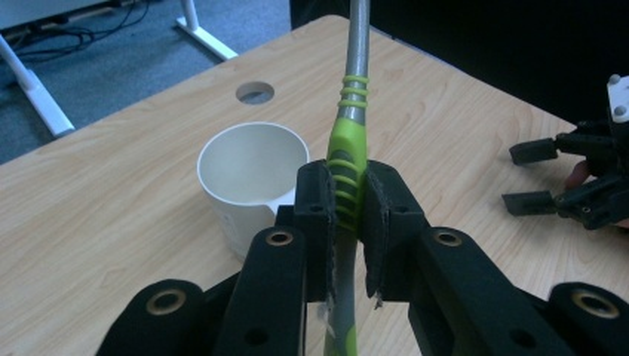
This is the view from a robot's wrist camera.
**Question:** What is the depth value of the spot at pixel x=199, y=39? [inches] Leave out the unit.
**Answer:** 62.3

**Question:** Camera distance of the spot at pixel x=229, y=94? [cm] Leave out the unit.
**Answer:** 41.5

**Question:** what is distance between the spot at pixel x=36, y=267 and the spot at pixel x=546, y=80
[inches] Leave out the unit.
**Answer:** 50.0

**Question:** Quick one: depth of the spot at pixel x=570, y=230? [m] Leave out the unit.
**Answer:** 0.309

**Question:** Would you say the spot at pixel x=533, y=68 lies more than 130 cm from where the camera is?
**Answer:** no

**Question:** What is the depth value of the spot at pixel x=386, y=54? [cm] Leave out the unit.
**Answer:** 49.2

